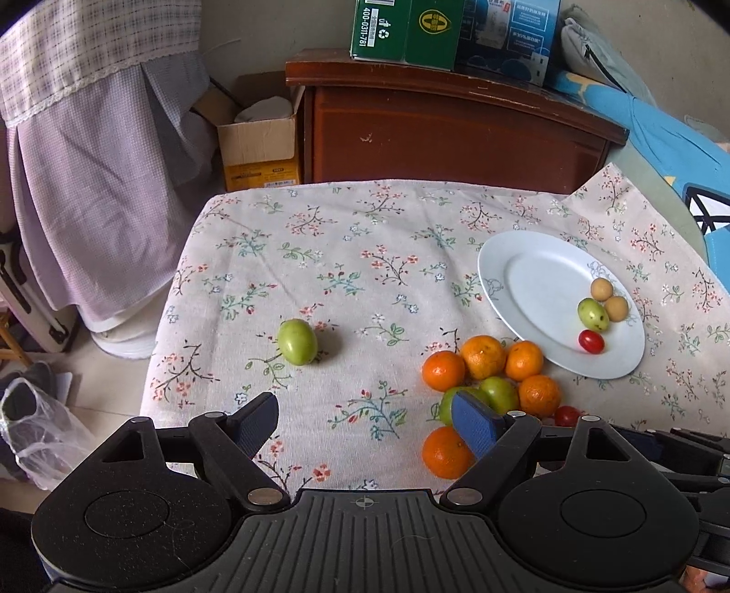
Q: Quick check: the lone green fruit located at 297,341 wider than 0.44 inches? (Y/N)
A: Y
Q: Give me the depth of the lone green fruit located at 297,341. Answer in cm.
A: Close to 22.9 centimeters.
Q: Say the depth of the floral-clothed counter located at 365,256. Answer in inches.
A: Somewhere near 13.1 inches.
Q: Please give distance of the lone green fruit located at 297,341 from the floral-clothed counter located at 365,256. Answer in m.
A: Best guess: 0.137 meters.
